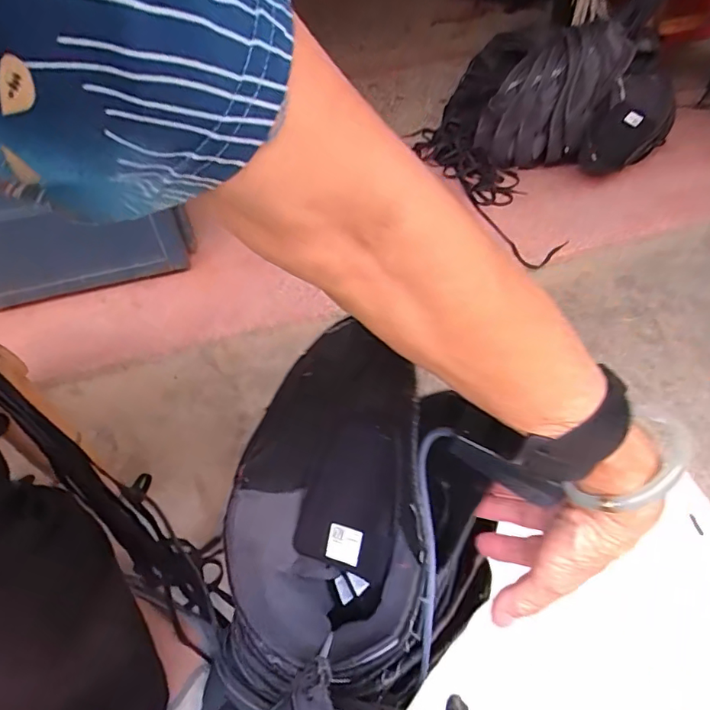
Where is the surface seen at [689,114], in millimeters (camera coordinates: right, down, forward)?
(797, -573, 1223)

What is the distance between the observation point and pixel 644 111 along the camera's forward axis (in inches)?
40.16

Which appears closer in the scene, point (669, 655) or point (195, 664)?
point (195, 664)

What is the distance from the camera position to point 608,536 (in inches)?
10.42

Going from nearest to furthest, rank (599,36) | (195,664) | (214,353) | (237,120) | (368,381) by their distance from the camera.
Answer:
1. (237,120)
2. (368,381)
3. (195,664)
4. (214,353)
5. (599,36)

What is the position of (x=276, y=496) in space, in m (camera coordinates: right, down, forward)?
(-0.062, 0.113, 0.409)

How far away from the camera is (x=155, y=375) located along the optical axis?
0.765 meters

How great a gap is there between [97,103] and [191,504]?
0.567 meters

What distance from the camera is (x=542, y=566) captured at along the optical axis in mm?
286

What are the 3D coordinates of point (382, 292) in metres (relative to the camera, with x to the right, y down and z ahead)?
(0.011, -0.025, 0.207)

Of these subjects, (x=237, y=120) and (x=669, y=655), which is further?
(x=669, y=655)

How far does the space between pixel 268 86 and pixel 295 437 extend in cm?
28.9

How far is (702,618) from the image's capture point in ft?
1.775

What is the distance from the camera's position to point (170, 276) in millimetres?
892

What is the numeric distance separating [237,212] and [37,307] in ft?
2.787

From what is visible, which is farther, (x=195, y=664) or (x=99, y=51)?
(x=195, y=664)

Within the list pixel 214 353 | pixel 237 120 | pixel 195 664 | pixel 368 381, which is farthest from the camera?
pixel 214 353

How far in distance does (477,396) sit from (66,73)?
19.1 centimetres

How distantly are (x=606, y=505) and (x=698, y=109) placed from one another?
4.558 ft

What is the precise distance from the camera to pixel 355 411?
0.385 metres

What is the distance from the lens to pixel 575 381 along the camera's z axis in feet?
0.737

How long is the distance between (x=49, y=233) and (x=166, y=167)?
0.787 m

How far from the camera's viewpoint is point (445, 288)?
19.8cm
